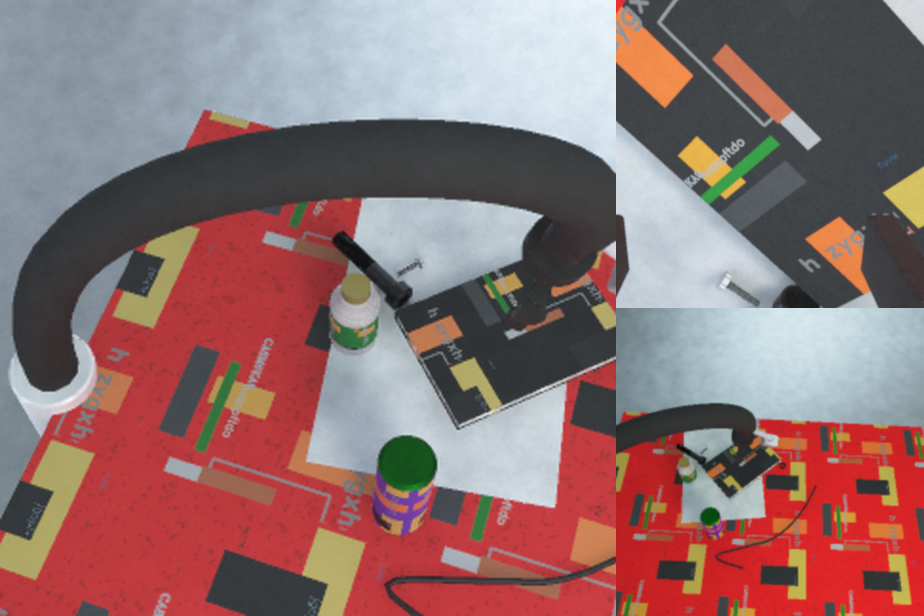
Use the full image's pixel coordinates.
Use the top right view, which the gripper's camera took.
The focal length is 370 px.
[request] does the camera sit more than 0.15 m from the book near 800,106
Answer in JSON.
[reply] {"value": true}
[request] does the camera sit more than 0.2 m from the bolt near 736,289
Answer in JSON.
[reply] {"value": true}
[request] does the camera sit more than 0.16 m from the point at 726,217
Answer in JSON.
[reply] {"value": true}
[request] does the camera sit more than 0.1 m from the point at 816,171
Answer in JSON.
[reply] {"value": true}
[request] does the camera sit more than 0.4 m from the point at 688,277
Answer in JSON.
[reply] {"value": false}
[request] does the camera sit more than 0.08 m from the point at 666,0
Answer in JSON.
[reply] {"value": true}
